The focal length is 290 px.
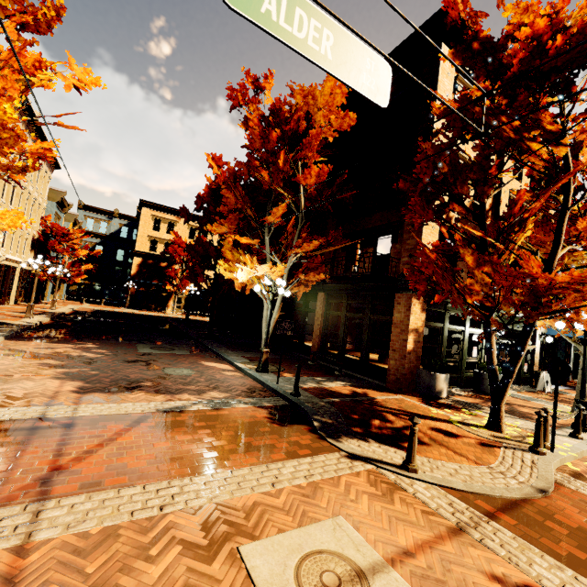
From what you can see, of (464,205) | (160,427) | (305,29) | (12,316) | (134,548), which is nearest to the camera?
(305,29)

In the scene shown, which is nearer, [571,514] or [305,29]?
[305,29]

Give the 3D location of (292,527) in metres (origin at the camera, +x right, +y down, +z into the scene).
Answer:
(-0.02, 2.66, 3.33)

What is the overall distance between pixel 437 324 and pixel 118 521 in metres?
11.2

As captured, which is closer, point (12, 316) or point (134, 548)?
point (134, 548)

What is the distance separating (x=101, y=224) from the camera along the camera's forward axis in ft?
158

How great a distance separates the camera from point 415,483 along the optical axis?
15.1 ft

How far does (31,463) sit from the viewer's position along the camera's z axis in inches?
152

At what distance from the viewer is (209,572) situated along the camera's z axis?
104 inches

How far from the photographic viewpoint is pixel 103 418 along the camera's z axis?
215 inches

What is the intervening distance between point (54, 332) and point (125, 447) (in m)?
13.0

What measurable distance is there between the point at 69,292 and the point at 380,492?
55.5 meters

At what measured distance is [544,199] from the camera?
22.5ft

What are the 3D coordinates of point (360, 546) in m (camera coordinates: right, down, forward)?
(0.73, 2.73, 3.17)

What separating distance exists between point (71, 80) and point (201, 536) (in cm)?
1268

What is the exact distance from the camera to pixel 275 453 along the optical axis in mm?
4980

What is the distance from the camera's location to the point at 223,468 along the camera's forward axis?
4332mm

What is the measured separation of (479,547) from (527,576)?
45 cm

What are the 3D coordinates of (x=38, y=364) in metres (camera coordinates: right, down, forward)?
(-7.30, 2.04, 8.41)

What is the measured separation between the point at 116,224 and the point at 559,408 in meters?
56.9

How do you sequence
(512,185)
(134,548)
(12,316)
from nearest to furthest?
(134,548) → (512,185) → (12,316)

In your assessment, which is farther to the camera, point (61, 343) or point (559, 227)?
point (61, 343)

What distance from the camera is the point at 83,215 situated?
46.6m
